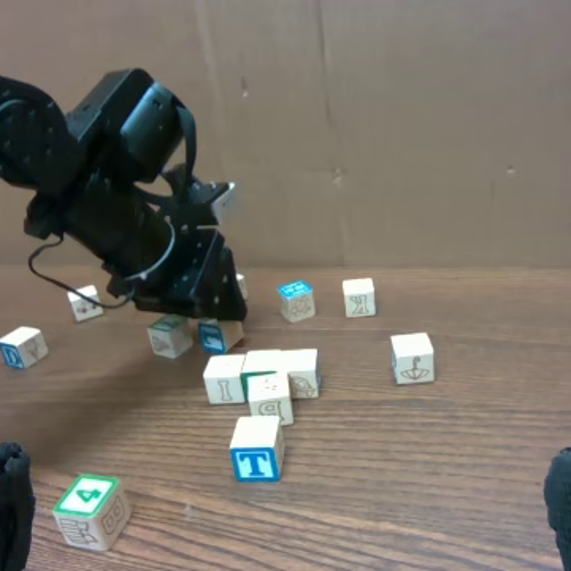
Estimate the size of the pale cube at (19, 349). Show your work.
Real size ≈ 4.3 cm
Edges: (3, 357), (43, 338)
Apparent size = √((43 - 3)² + (357 - 338)²) = 44 px
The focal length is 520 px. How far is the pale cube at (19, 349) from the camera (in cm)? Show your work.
Depth = focal length × real size / apparent size = 520 × 4.3 / 44 = 50.8 cm
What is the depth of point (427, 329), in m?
0.488
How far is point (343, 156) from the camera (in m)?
0.588
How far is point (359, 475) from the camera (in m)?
0.336
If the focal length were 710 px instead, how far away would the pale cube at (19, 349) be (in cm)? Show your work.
Depth = focal length × real size / apparent size = 710 × 4.3 / 44 = 69.4 cm
